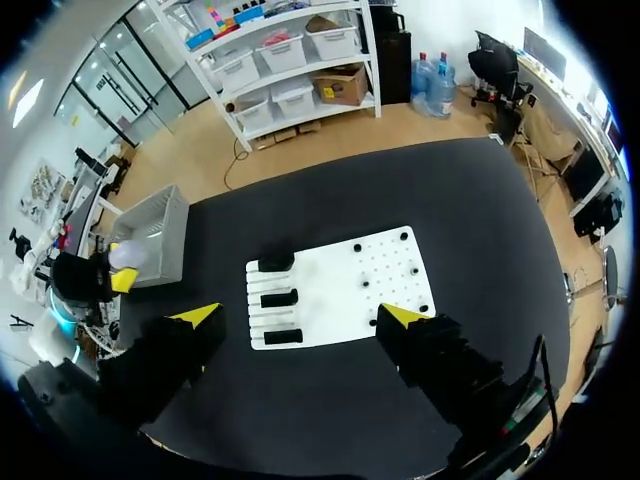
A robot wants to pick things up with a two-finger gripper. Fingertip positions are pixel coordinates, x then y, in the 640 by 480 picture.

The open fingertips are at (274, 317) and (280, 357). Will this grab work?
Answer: Yes

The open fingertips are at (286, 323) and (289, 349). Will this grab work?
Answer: Yes

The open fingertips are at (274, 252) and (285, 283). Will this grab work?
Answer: Yes

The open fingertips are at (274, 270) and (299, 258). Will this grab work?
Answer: No

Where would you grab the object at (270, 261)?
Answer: [[261, 277], [301, 255]]

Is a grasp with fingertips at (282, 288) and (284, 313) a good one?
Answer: Yes

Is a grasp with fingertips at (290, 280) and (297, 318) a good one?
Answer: Yes

